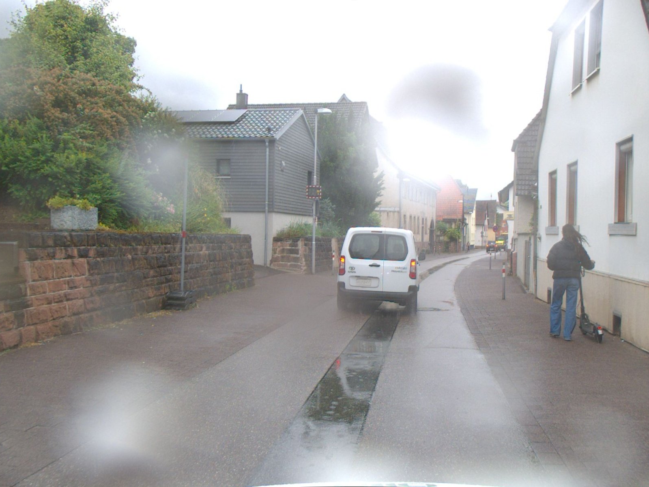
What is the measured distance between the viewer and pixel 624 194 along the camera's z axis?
10542mm

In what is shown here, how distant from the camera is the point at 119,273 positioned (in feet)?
36.8

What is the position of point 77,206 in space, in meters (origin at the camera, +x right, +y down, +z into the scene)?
(-4.03, -0.58, 10.86)

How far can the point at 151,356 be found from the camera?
27.4 feet

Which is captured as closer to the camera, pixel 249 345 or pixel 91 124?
pixel 249 345

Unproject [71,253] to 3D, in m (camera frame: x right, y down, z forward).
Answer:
(-3.69, 0.13, 9.74)

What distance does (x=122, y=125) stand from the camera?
1394cm

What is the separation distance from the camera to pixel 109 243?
1097 centimetres

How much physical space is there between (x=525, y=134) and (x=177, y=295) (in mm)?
22363

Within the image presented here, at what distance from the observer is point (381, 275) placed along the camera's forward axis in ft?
44.9

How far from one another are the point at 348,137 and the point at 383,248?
21591 millimetres

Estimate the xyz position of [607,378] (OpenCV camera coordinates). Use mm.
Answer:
(3185, 1445, 7271)

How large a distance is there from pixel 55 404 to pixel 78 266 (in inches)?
166

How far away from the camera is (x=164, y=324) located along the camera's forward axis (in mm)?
11287

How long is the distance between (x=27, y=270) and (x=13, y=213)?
14.5 ft

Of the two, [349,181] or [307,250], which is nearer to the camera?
[307,250]

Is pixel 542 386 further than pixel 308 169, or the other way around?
pixel 308 169

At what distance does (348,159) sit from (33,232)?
2475 centimetres

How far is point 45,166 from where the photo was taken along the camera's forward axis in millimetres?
11937

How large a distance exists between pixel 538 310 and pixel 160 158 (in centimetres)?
956

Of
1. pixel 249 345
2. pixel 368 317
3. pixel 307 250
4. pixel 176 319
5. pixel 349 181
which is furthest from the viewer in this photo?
pixel 349 181

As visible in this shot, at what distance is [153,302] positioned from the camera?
12.5 metres

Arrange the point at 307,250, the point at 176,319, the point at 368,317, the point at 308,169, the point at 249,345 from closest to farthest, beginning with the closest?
the point at 249,345 → the point at 176,319 → the point at 368,317 → the point at 307,250 → the point at 308,169
